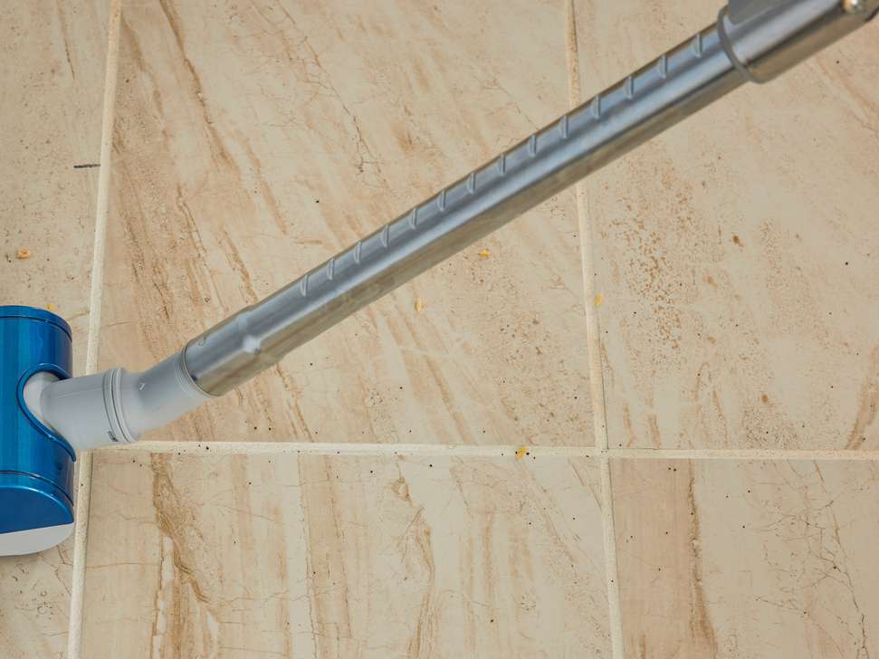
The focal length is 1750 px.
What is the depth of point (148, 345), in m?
1.091
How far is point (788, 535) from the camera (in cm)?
107.0
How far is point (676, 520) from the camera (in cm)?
106.8
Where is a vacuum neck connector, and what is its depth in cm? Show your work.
Position in the image: (112, 402)
Edges: (31, 412), (212, 396)
Size in pixels = √((212 - 31)² + (412 - 396)²) = 182 px
Actual size ≈ 9.8 cm
Distance = focal length × actual size / size in pixels = 1750 × 9.8 / 182 = 94.2 cm
